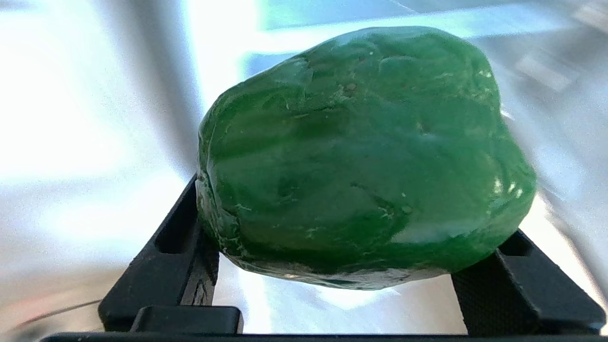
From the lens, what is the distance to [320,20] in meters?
0.36

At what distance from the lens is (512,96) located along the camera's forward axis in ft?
1.73

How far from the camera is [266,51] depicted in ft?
1.18

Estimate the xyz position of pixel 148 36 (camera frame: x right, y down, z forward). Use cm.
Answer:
(-15.3, -13.3, 29.7)

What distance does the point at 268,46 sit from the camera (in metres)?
0.36

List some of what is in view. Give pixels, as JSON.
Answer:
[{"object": "bell pepper", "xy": [365, 161]}]

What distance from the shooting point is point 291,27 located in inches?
13.87

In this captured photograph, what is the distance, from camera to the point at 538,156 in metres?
0.52

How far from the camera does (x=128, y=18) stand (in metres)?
0.28

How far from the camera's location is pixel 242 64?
361 millimetres
